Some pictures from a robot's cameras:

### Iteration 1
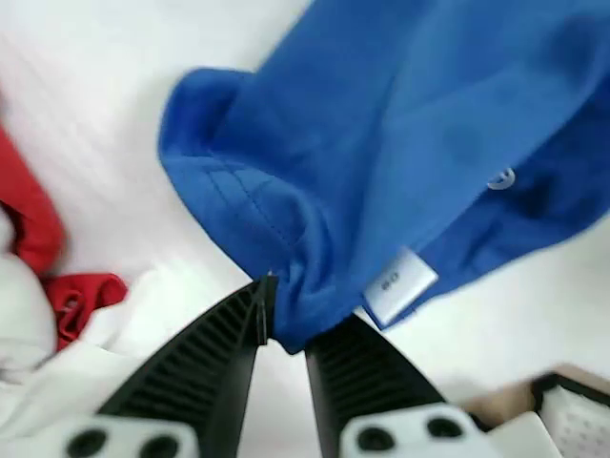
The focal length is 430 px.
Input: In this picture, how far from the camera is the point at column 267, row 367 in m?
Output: Looks like 0.246m.
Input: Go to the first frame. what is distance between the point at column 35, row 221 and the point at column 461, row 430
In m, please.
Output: ~0.193m
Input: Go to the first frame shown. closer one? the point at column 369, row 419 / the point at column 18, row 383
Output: The closer one is the point at column 369, row 419.

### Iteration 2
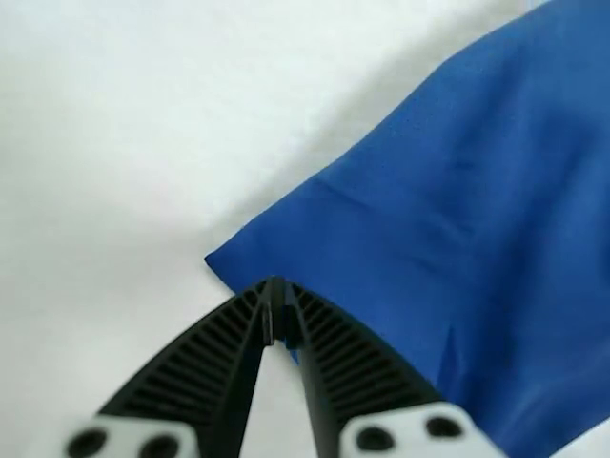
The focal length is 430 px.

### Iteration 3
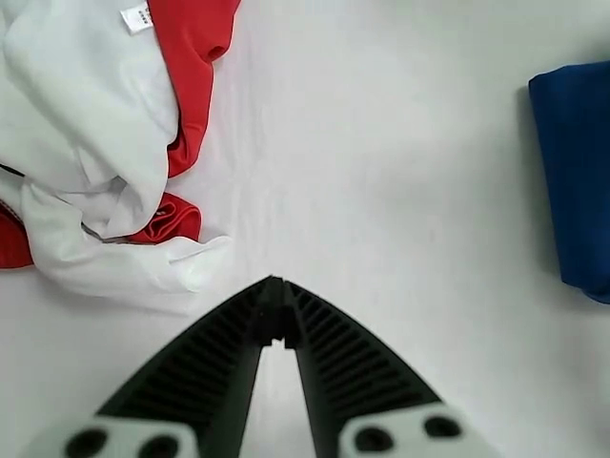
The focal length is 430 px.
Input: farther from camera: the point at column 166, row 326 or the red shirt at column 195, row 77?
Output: The point at column 166, row 326 is further.
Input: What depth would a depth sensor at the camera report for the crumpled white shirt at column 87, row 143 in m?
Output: It's about 0.226m away.
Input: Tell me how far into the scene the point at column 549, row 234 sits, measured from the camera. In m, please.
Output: It's about 0.263m away.

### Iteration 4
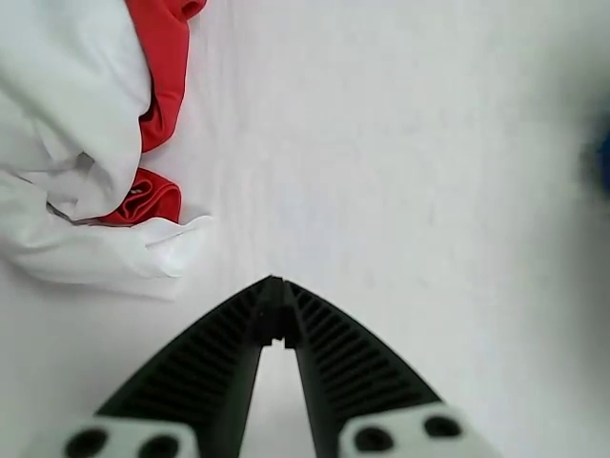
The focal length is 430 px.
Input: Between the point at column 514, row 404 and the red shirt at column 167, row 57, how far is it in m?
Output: Straight line: 0.279m.

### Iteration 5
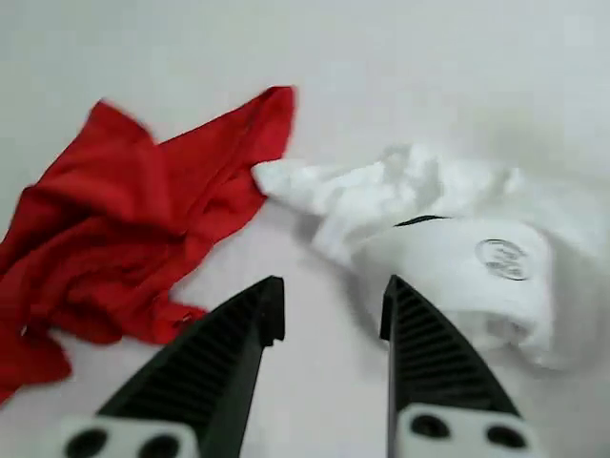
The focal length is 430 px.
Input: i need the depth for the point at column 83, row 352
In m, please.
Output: It's about 0.341m away.
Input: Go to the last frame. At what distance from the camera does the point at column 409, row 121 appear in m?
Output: Roughly 0.323m.
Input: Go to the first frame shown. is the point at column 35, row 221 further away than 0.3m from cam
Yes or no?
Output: no
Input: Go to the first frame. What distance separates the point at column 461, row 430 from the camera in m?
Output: I'd say 0.074m.
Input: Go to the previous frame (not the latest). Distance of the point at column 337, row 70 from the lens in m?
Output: I'd say 0.247m.
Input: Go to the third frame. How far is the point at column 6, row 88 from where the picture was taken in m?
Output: That's 0.227m.
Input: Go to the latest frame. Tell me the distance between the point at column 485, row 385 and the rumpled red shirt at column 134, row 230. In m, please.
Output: I'd say 0.294m.
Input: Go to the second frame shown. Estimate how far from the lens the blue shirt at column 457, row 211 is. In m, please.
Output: Looks like 0.168m.
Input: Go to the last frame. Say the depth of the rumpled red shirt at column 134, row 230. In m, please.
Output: I'd estimate 0.328m.
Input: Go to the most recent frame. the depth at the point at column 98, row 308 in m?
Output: Roughly 0.313m.
